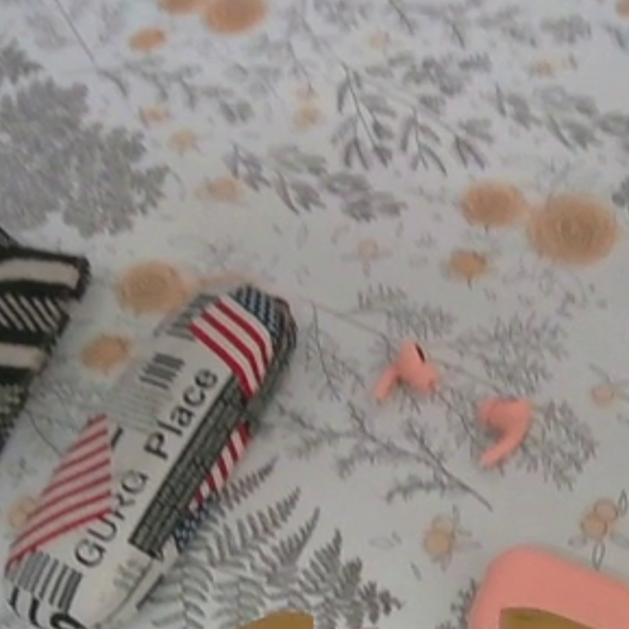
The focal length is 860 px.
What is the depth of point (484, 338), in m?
0.384
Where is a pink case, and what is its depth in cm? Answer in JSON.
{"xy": [527, 577], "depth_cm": 30.9}
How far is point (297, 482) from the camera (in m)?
0.359
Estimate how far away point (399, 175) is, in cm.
44.0
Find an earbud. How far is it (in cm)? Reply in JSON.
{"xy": [503, 414], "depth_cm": 35.2}
